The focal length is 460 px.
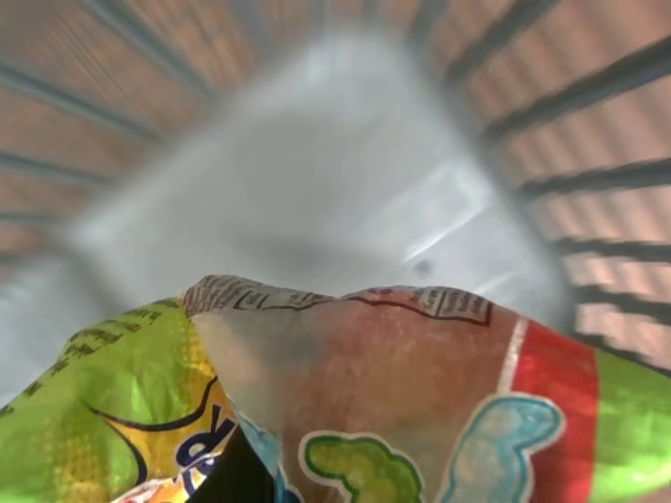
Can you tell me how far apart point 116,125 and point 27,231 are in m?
0.08

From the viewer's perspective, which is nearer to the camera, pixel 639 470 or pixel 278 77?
pixel 639 470

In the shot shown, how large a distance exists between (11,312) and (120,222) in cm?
9.3

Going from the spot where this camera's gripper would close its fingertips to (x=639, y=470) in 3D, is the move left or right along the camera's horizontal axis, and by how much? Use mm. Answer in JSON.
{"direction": "right", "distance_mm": 49}

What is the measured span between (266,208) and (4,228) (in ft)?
0.44

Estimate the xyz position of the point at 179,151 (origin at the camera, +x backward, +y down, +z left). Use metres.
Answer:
(-0.261, -0.058, 0.092)

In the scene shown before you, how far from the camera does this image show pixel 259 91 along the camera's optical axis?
258 mm

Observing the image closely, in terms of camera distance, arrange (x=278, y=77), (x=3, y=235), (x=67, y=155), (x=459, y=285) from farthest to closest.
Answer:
(x=459, y=285) → (x=278, y=77) → (x=3, y=235) → (x=67, y=155)

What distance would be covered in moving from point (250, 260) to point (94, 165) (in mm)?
102

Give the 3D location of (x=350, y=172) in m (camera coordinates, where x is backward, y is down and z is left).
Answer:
(-0.272, -0.047, -0.008)

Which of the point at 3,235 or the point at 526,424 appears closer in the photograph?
the point at 526,424

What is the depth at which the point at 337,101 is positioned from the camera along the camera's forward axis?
0.873 ft

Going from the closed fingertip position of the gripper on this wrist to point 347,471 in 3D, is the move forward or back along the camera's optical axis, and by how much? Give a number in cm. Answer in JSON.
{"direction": "back", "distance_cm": 3.3}

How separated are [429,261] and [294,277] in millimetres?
83

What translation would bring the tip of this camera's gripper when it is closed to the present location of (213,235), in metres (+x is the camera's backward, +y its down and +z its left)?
(-0.181, -0.044, 0.069)

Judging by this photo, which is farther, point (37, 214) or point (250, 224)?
point (250, 224)

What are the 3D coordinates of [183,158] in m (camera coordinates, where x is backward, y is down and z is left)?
(-0.265, -0.055, 0.090)

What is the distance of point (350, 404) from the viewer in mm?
69

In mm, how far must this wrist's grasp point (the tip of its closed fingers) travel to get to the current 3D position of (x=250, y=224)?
193

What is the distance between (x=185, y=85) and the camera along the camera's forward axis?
209 mm

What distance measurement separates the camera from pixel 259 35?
0.21m

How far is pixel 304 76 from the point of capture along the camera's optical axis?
0.854 ft

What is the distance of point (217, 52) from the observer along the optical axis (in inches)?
7.97

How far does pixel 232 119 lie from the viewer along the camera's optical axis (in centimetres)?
26.2

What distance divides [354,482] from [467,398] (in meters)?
0.02

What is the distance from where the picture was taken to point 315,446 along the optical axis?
0.213 ft

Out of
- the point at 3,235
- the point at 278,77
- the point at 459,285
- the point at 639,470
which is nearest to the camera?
the point at 639,470
